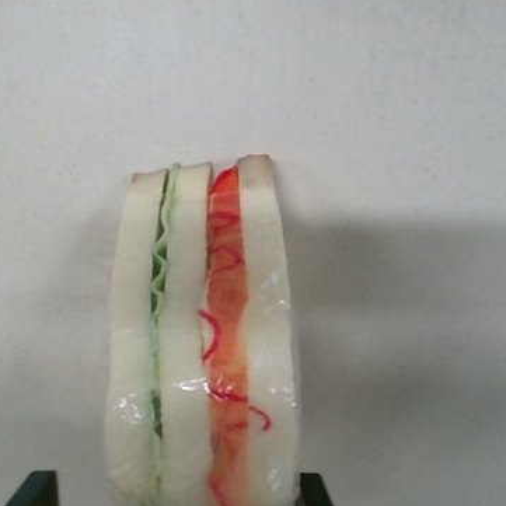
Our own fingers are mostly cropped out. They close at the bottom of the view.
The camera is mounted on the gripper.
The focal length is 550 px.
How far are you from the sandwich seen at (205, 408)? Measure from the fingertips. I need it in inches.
That's about 2 inches.
